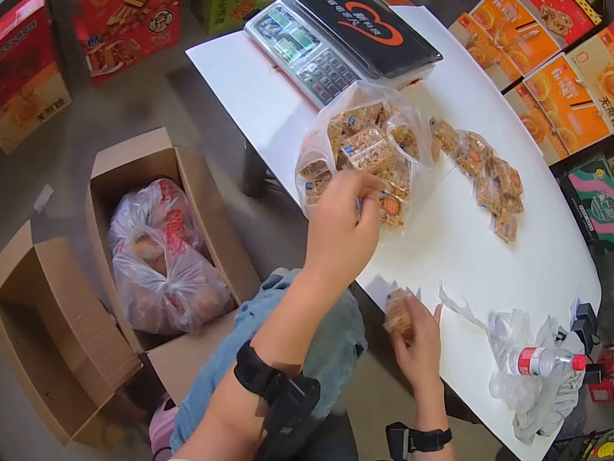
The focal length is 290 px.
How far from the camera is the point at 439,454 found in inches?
11.96

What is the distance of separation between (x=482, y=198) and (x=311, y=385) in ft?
1.869

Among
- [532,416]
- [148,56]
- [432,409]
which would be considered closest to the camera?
[432,409]

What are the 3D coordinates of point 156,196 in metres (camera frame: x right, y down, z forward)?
(-0.363, -0.076, 0.627)

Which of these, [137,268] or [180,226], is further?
[180,226]

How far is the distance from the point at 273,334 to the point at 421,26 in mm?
1149

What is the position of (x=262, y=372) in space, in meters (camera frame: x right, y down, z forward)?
(-0.048, 0.135, 0.255)

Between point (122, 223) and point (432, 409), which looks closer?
point (432, 409)

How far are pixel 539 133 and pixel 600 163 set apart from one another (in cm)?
33.2

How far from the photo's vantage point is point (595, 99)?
61.6cm

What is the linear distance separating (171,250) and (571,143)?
4.876 ft

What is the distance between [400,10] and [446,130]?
0.682m

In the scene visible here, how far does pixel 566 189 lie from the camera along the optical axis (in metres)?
0.956

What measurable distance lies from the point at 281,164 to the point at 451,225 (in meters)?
0.358

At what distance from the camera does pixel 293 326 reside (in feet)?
0.848

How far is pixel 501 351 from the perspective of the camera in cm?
49.9

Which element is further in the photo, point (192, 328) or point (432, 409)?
point (192, 328)

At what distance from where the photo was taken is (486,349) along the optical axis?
49.3cm

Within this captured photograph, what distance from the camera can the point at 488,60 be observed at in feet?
3.121

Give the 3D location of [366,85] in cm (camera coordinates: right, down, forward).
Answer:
(9.2, -24.2, 43.6)

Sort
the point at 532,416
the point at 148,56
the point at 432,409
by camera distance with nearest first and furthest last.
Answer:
1. the point at 432,409
2. the point at 532,416
3. the point at 148,56

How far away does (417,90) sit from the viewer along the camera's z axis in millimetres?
622

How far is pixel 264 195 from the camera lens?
35.05 inches
